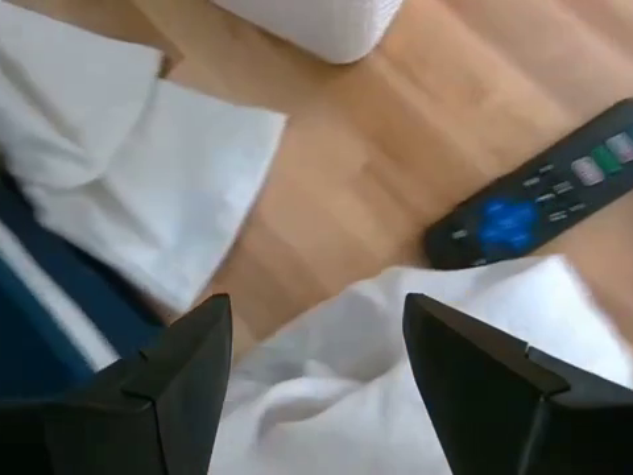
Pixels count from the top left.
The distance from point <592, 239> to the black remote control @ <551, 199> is thirty-eight millimetres.
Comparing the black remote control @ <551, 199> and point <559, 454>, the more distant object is the black remote control @ <551, 199>.
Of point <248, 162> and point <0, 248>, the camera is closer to point <0, 248>.
